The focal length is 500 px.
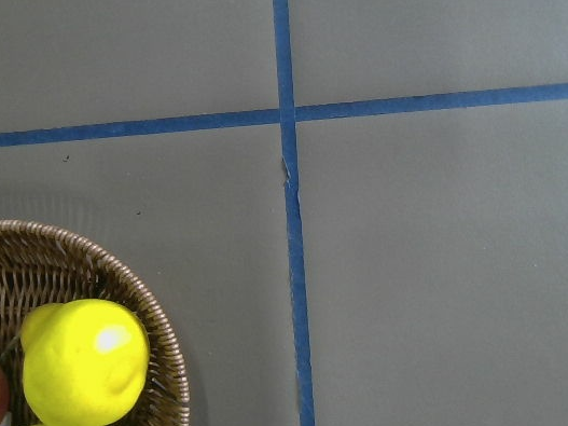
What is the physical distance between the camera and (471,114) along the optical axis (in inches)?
13.23

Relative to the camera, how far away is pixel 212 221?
1.166 feet

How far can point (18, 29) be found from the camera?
1.189 ft

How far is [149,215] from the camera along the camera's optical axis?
35.9 cm

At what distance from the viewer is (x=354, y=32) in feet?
1.12

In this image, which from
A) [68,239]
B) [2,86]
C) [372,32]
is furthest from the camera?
[2,86]

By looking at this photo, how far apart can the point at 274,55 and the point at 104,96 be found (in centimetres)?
12.6

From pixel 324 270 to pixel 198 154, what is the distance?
0.12 metres

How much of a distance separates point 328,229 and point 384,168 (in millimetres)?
57

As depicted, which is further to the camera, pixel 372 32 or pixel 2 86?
pixel 2 86

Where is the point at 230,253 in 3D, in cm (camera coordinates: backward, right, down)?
(-35.5, -3.8, 2.9)

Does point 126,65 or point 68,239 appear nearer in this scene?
point 68,239

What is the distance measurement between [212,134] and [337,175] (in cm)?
9.3

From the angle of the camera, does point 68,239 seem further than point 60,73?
No

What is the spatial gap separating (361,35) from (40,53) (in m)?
0.23

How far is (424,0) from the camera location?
336mm

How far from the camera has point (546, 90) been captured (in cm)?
33.1

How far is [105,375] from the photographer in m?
0.29

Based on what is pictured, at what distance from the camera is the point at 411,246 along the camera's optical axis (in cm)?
34.4

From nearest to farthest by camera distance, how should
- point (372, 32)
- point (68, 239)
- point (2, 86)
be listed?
point (68, 239), point (372, 32), point (2, 86)

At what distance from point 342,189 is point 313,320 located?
0.10 m

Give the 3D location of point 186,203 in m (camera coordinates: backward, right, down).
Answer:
(-0.357, -0.069, -0.007)

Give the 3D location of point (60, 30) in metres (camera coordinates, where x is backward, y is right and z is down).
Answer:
(-0.360, -0.161, -0.131)
